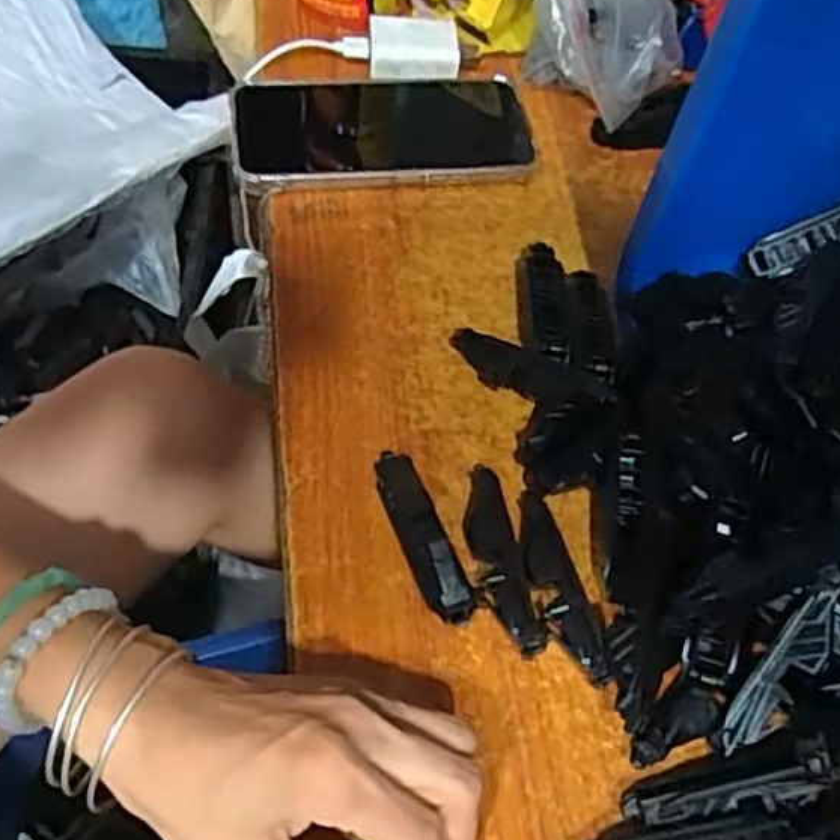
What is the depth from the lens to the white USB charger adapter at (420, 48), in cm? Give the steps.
Opposite edges: (368, 49), (461, 49)
Actual size parallel to the image plane ≈ 5.6 cm
Size in pixels = 461 - 368 = 93 px
Focal length ≈ 880 px
Distance = focal length · actual size / size in pixels = 880 · 5.6 / 93 = 53.0 cm
